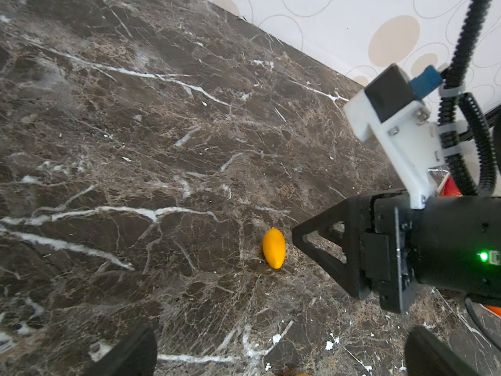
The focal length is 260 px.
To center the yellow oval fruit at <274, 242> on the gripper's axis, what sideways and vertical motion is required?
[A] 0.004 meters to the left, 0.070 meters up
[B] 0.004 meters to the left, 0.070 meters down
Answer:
B
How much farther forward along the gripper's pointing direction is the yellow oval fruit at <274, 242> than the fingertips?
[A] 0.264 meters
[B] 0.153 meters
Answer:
B
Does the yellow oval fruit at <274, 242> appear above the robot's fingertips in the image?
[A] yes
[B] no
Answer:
A
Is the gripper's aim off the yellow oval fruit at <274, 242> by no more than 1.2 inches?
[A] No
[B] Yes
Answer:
A
